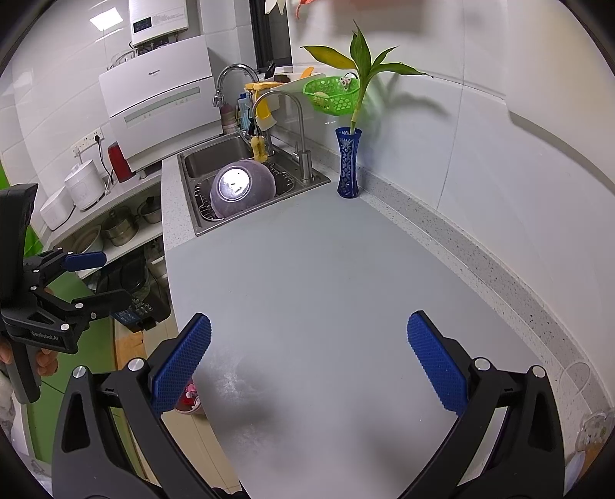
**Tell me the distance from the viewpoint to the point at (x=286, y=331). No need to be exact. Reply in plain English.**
It's 356 millimeters away.

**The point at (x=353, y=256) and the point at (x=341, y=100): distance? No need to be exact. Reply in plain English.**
Close to 332 millimeters.

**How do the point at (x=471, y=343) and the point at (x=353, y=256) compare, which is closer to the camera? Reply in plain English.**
I'd say the point at (x=471, y=343).

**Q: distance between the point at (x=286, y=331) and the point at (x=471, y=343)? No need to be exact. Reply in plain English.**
Looks like 311 millimeters.

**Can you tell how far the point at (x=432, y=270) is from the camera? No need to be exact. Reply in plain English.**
Approximately 412 millimeters.

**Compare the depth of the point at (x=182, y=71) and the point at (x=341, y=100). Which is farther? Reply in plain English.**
Farther: the point at (x=182, y=71)

